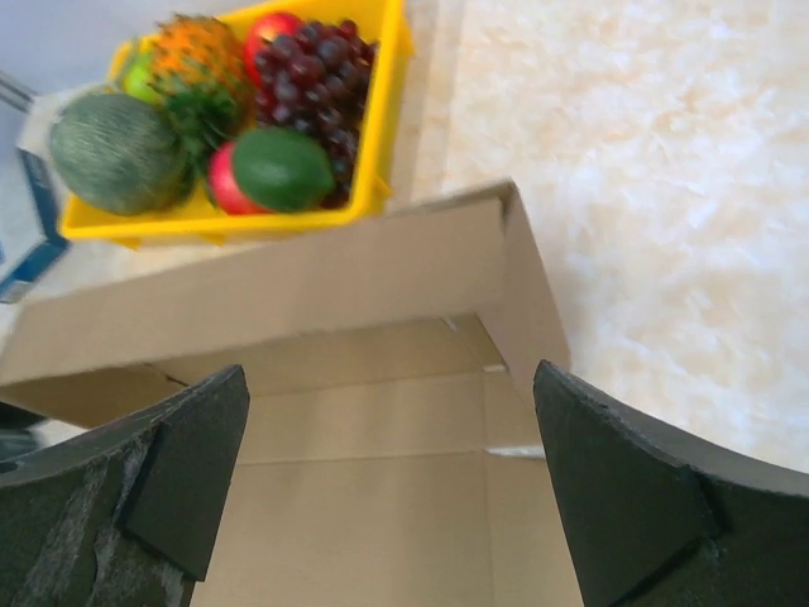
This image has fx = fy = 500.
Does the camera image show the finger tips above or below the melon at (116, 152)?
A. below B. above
A.
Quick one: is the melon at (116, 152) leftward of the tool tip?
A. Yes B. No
A.
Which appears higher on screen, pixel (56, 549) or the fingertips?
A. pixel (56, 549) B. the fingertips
B.
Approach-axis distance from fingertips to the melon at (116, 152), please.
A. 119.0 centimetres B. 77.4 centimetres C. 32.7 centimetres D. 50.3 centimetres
C.
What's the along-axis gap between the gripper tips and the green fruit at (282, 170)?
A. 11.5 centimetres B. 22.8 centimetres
B.
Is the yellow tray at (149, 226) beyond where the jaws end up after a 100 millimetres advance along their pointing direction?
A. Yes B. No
A.
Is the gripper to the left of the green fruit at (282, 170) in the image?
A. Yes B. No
B.
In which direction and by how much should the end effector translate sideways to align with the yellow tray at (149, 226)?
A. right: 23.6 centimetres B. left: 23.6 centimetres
B.
